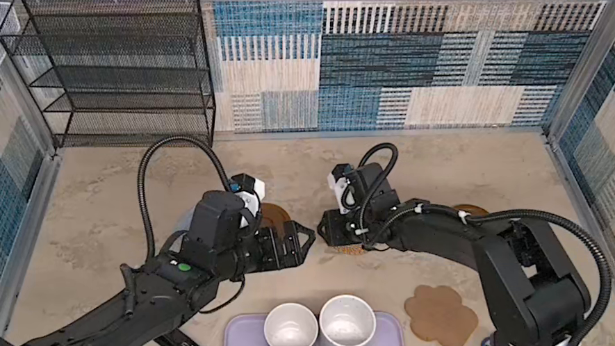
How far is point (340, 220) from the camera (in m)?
0.943
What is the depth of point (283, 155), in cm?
119.5
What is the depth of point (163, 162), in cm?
118.6
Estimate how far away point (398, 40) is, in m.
1.085
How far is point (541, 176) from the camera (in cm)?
114.5
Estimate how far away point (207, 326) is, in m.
0.933
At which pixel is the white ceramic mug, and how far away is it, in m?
(348, 324), 0.911 m
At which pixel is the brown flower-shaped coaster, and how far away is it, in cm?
(438, 314), 93.4 cm
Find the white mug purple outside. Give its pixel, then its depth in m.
(291, 330), 0.900 m
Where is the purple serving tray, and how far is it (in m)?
(244, 337), 0.913 m
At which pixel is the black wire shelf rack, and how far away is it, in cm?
(105, 67), 111.3 cm
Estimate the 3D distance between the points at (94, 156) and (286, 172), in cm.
45.0
